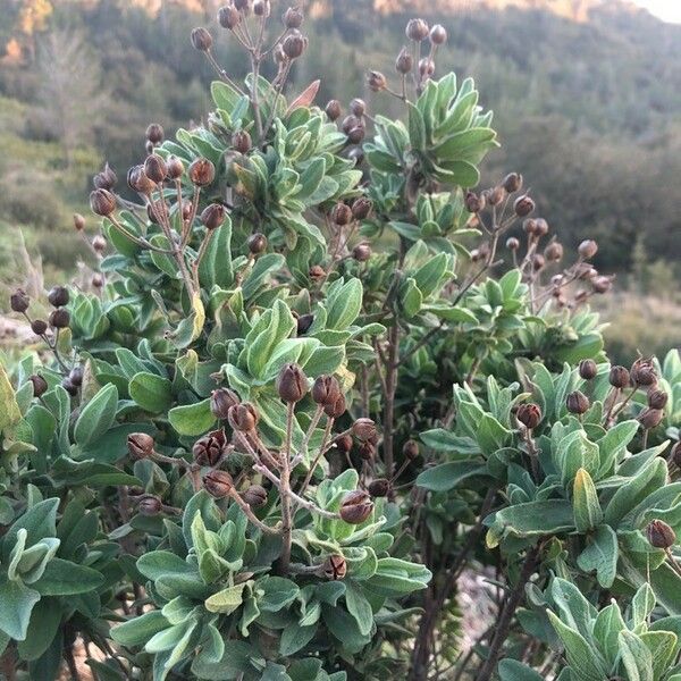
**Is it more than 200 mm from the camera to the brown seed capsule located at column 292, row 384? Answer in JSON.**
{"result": true}

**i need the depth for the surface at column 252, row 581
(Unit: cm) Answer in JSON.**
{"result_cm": 34}

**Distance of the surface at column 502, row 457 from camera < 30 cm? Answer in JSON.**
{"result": false}

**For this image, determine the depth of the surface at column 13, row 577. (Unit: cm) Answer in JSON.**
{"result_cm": 34}

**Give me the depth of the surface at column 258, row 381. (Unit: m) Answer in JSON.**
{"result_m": 0.35}

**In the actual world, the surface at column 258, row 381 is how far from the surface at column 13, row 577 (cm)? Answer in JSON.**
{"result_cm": 10}

